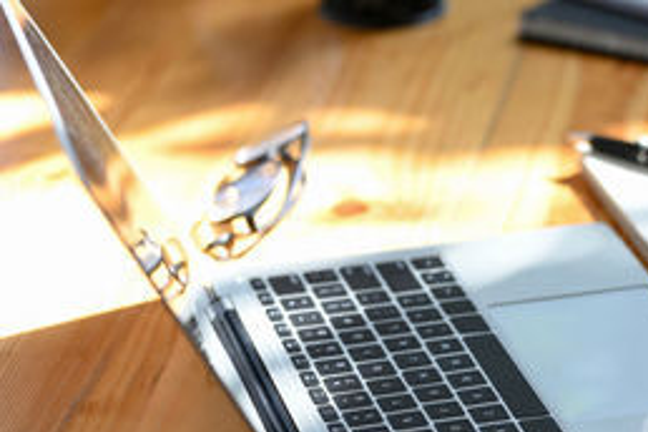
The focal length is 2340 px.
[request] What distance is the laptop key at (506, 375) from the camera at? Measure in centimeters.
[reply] 115.3 centimeters
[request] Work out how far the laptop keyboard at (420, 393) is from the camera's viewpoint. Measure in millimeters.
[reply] 1136 millimeters
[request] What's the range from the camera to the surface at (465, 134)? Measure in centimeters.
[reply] 145.5 centimeters
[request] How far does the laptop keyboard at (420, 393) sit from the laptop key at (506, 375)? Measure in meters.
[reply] 0.045 meters
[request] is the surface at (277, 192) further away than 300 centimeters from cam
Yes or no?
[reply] no
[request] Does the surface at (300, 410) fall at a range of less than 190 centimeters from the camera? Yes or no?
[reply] yes
